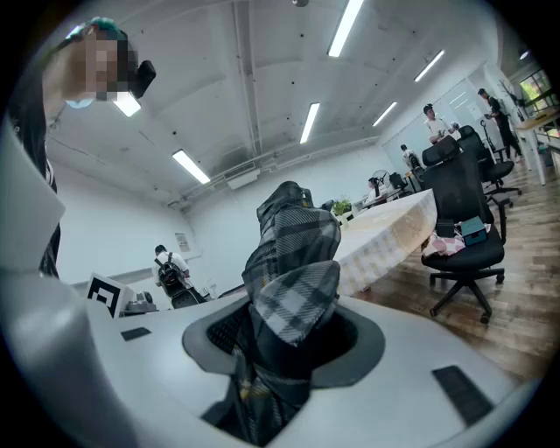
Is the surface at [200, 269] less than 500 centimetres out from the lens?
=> yes
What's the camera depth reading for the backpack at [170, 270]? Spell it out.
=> one hundred four centimetres
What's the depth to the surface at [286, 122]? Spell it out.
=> two hundred thirty-eight centimetres
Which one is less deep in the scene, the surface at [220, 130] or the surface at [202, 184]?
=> the surface at [220, 130]
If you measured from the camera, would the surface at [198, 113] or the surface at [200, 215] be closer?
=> the surface at [198, 113]
